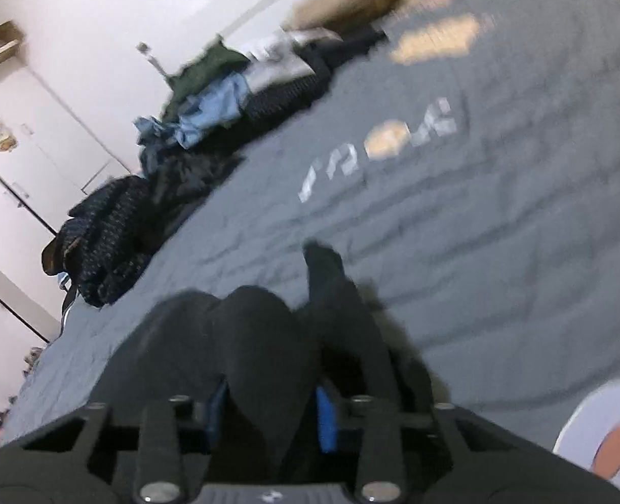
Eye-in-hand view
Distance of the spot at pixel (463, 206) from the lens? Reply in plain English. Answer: Roughly 11 inches.
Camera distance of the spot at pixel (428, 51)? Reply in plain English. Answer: Estimated at 24 inches.
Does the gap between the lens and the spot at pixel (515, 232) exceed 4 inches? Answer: yes
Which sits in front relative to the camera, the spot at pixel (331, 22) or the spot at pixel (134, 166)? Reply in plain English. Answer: The spot at pixel (331, 22) is in front.
